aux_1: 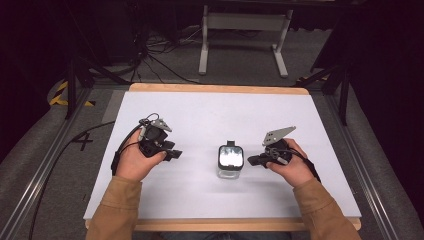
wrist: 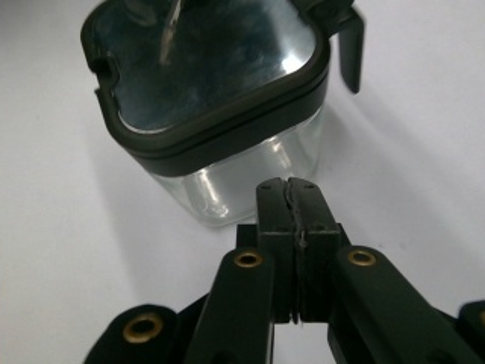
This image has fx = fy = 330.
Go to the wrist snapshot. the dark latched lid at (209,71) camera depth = 10.6 centimetres
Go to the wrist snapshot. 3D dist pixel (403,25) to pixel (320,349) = 20.2 centimetres
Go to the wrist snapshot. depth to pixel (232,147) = 10.6 centimetres
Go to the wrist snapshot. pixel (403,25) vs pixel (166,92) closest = pixel (166,92)
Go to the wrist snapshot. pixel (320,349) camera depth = 14.4 centimetres
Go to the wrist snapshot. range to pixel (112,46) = 11.5 centimetres
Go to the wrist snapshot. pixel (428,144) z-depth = 17.4 centimetres
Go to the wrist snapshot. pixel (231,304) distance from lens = 5.8 centimetres
